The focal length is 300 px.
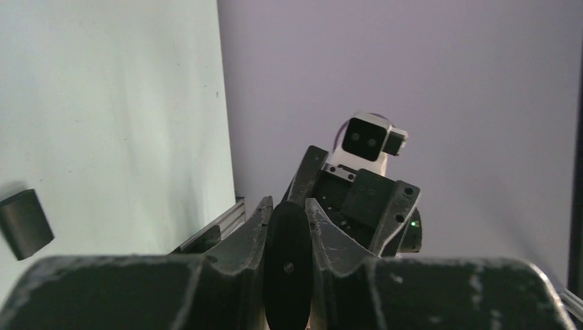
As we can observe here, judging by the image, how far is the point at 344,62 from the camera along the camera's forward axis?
83.1 cm

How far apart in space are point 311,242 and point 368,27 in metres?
0.841

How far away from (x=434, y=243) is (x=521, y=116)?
417 mm

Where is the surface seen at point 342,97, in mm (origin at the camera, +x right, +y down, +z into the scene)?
(140, -194, 844)

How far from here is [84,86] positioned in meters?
0.378

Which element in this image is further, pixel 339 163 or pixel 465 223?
pixel 465 223

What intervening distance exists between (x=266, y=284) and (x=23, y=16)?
15.75 inches

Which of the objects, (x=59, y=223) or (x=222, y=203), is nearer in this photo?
(x=59, y=223)

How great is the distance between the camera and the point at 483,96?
0.786 meters

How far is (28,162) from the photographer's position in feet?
1.008

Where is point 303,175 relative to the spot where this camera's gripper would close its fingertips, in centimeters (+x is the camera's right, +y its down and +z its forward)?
(1.1, -1.0, 12.5)

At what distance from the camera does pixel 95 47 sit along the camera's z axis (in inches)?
15.63

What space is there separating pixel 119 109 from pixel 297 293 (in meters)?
0.448

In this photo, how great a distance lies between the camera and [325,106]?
85.5 cm

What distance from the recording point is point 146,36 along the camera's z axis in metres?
0.504

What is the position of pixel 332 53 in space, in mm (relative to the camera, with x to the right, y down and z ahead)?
(109, -316, 833)

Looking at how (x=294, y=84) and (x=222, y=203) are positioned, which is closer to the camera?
(x=222, y=203)

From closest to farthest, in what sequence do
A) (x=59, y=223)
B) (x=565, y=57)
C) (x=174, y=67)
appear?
(x=59, y=223) < (x=174, y=67) < (x=565, y=57)

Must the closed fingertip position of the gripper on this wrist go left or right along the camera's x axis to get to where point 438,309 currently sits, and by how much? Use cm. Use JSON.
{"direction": "right", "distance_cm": 1.7}

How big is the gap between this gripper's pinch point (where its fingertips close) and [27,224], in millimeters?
309

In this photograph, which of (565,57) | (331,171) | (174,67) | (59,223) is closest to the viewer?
(331,171)

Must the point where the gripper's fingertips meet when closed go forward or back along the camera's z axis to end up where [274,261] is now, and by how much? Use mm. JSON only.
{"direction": "back", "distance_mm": 52}

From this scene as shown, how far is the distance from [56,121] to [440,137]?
0.833m

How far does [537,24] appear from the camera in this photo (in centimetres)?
74.4

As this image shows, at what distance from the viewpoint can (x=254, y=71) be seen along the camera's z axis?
0.873 meters

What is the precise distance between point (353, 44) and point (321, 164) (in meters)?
0.645

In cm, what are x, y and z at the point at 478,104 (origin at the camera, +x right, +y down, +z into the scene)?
(49.7, -16.5, 79.1)
